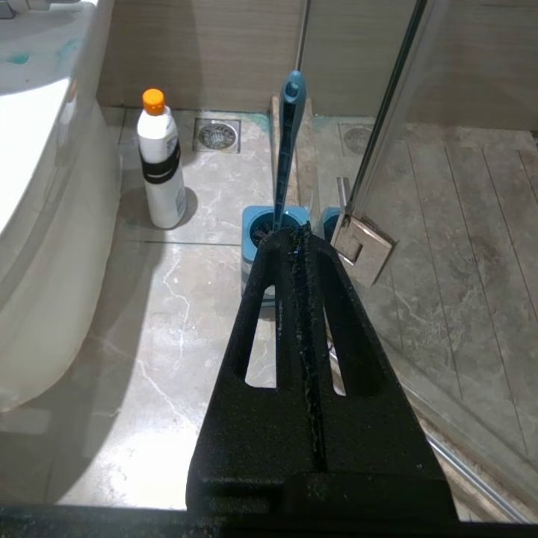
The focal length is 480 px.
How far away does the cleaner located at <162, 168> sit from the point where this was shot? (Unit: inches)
27.6 inches.
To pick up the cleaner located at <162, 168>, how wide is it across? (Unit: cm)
5.8 centimetres.
